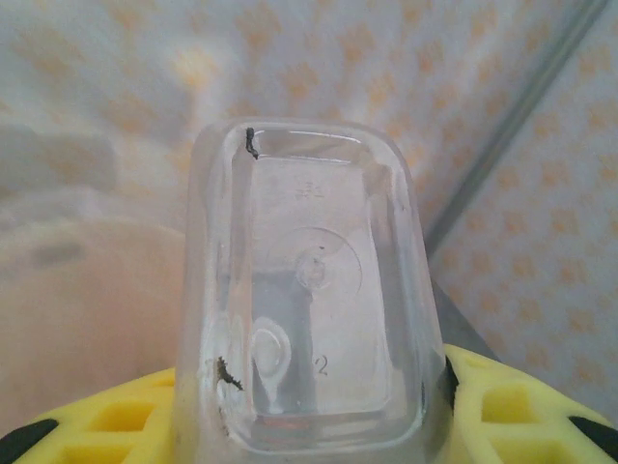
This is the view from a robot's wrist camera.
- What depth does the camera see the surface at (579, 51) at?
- 25.9 inches
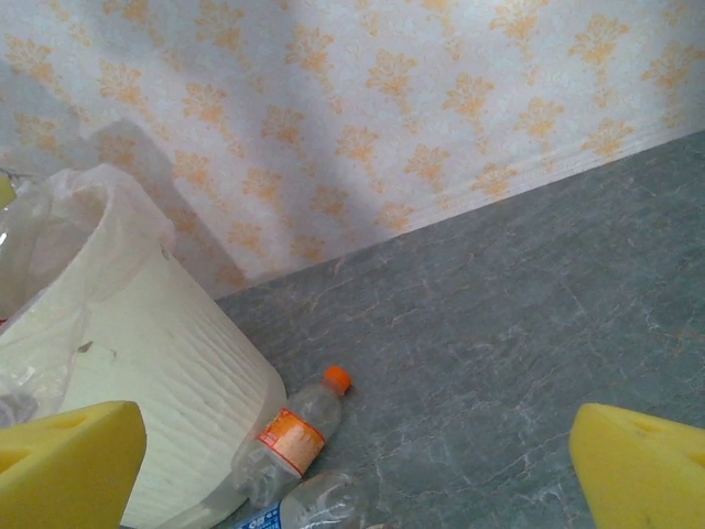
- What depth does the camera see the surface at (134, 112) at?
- 20.3 inches
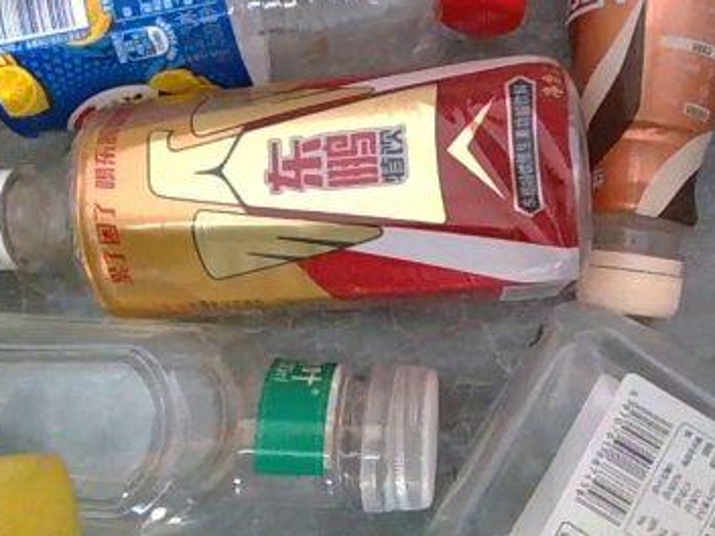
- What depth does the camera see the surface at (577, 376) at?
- 8.1 inches
